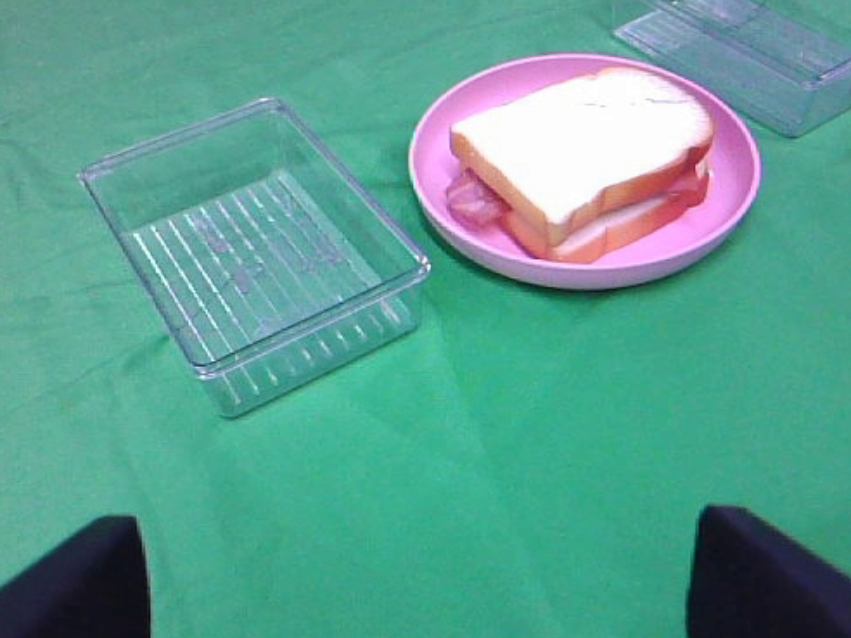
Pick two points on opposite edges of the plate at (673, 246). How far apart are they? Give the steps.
Actual size ≈ 20.7 cm
Edges: (410, 171), (760, 171)
Apparent size = 760 − 410 = 350 px
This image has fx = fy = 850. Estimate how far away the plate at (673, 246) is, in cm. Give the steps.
Depth = focal length × actual size / apparent size = 850 × 20.7 / 350 = 50.3 cm
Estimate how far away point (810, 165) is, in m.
0.551
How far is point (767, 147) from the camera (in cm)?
56.5
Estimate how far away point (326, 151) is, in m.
0.514
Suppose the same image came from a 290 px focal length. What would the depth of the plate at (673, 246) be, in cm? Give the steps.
Depth = focal length × actual size / apparent size = 290 × 20.7 / 350 = 17.2 cm
